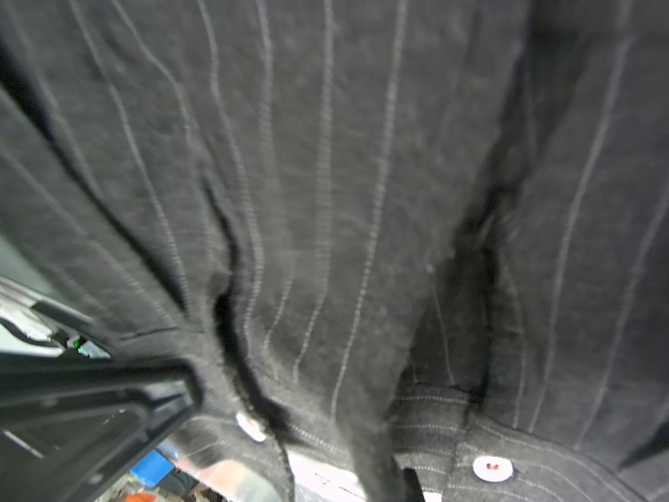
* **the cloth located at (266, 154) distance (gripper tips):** 8.4 centimeters
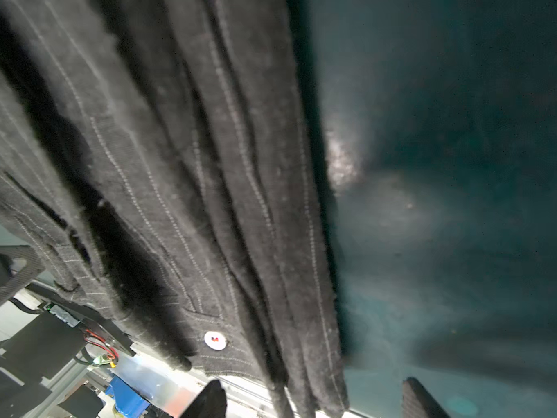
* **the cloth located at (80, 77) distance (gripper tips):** 10.9 centimeters
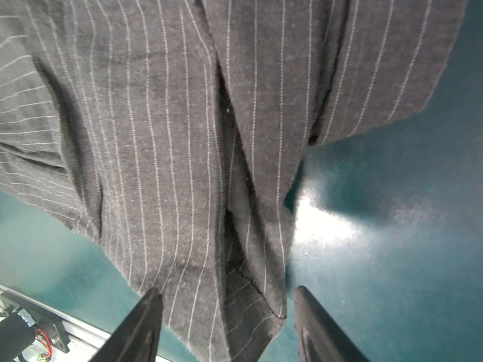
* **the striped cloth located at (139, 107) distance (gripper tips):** 9.9 centimeters
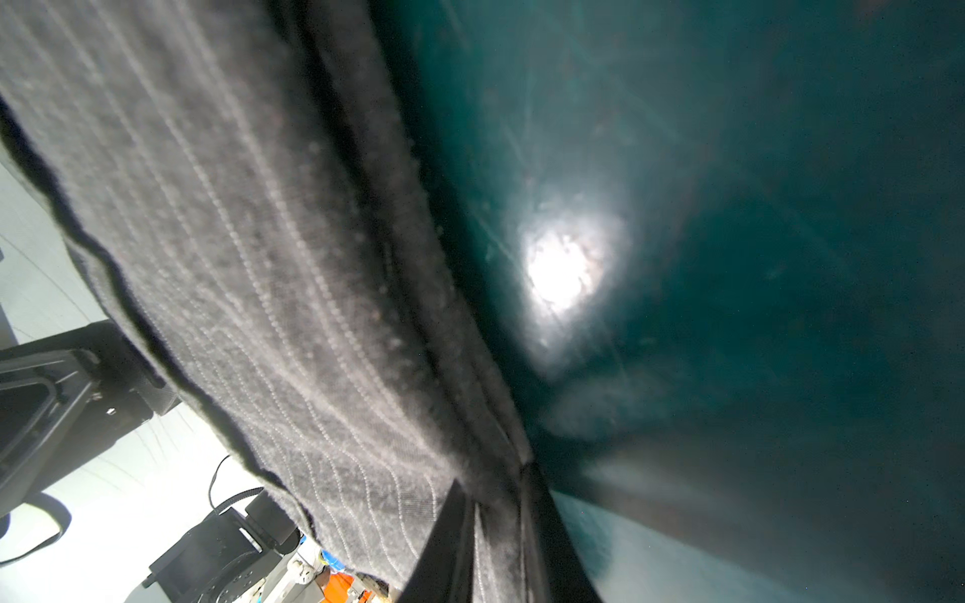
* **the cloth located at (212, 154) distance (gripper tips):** 9.2 centimeters
